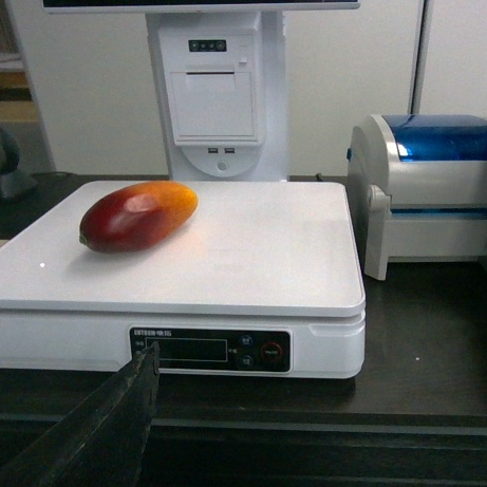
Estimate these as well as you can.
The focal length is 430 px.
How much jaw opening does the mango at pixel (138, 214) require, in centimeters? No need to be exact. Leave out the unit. 6
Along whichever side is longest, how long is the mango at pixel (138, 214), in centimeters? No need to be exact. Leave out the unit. 11
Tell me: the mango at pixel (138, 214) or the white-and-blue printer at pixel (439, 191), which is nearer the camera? mango
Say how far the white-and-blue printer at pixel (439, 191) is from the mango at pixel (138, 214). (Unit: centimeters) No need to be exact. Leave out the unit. 31
